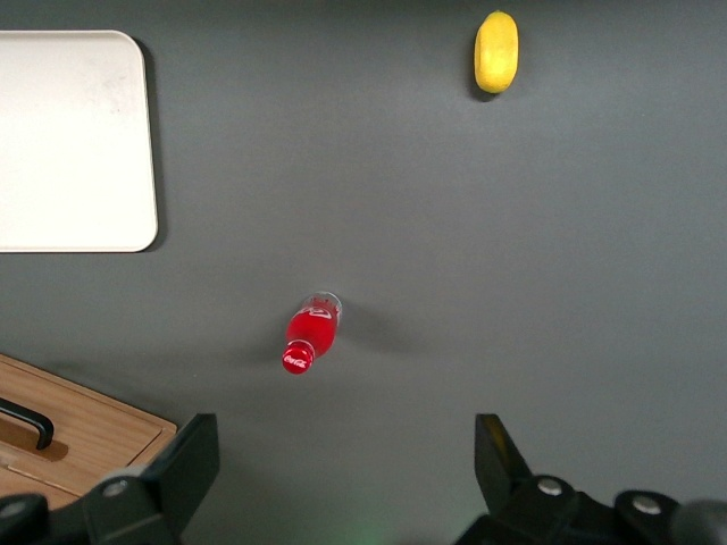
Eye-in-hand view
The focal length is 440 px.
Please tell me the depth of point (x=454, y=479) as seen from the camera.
24.8 inches
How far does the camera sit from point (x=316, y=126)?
21.9 inches
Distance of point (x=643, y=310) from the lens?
23.3 inches
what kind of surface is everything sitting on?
it's a plain, smooth grey surface.
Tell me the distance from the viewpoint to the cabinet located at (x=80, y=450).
20.4 inches
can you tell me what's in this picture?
a small red coca-cola bottle, a yellow oval object, a whitish tray and part of a wooden cabinet with a black handle are spread over a grey surface, with black gripper parts along the bottom edge.
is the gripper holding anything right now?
no, the gripper is open and doesn't seem to be holding anything.
